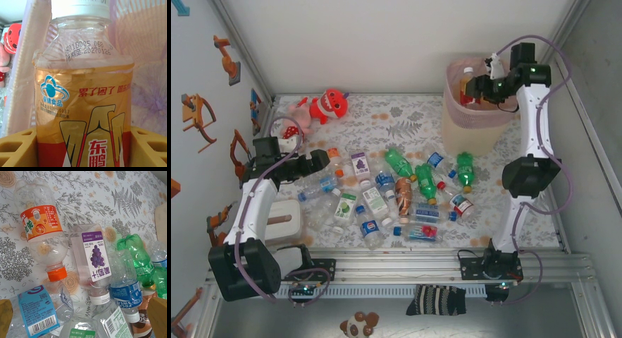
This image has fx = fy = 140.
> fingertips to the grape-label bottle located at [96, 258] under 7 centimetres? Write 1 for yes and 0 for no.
0
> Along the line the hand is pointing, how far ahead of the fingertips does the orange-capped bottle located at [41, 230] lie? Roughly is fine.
Around 12 centimetres.
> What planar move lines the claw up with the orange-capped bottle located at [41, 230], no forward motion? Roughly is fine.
5 centimetres left, 2 centimetres up.
